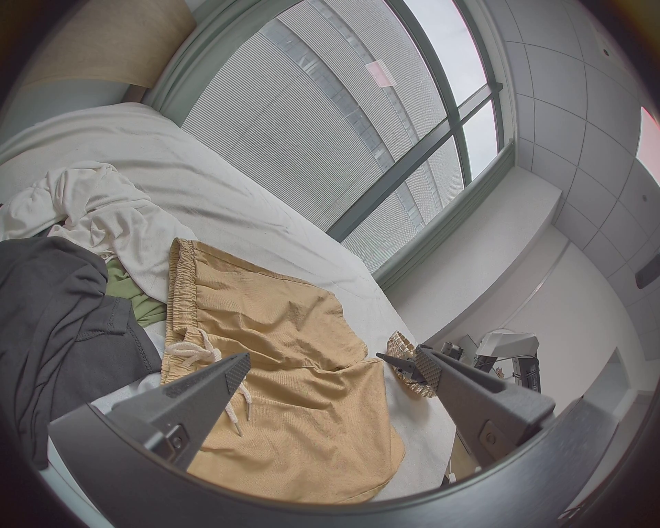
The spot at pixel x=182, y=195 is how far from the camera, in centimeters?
About 33.4 centimeters.
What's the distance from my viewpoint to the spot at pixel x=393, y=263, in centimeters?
Roughly 183.0 centimeters.
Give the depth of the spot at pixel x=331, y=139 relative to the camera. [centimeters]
It's about 104.9 centimeters away.
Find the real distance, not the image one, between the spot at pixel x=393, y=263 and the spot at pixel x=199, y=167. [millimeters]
Around 1789 millimeters.
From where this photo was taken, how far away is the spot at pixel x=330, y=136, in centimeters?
I'd say 103.3 centimeters.
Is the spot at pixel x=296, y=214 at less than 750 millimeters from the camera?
No.
